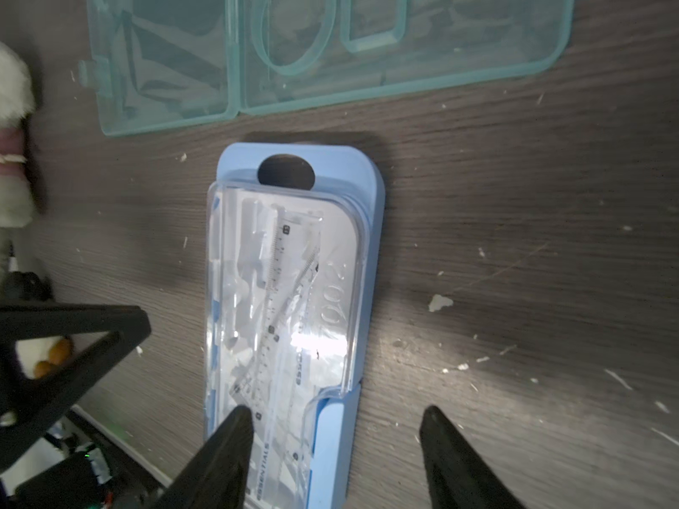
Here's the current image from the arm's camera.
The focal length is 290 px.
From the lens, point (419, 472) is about 0.14 metres away.
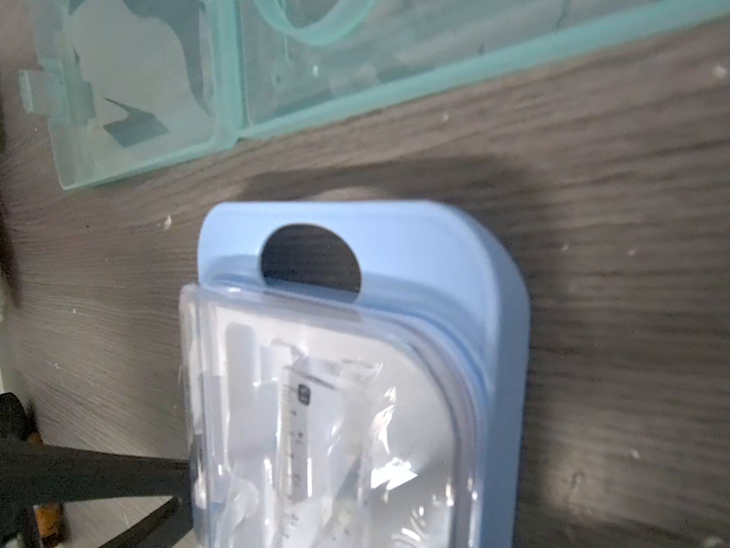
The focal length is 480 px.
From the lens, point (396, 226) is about 0.10 metres away.
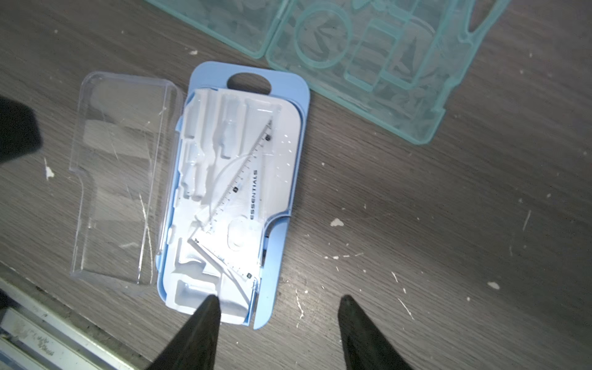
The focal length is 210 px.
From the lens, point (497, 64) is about 0.17 metres away.
